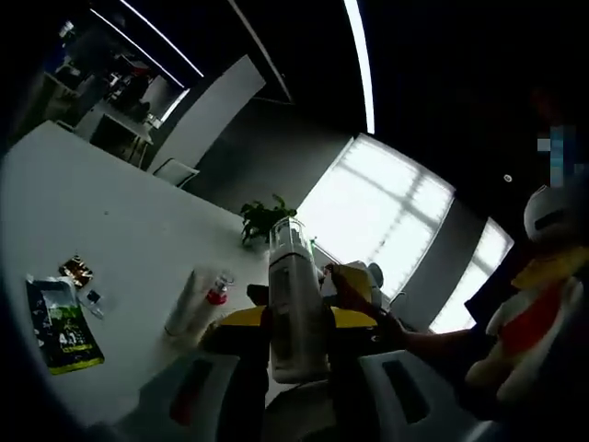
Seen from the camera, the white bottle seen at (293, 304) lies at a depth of 105 millimetres.
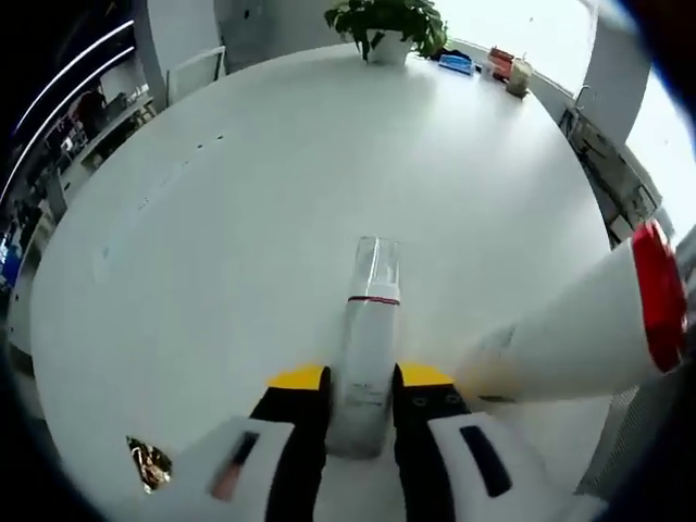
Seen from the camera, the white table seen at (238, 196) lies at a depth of 196 millimetres.
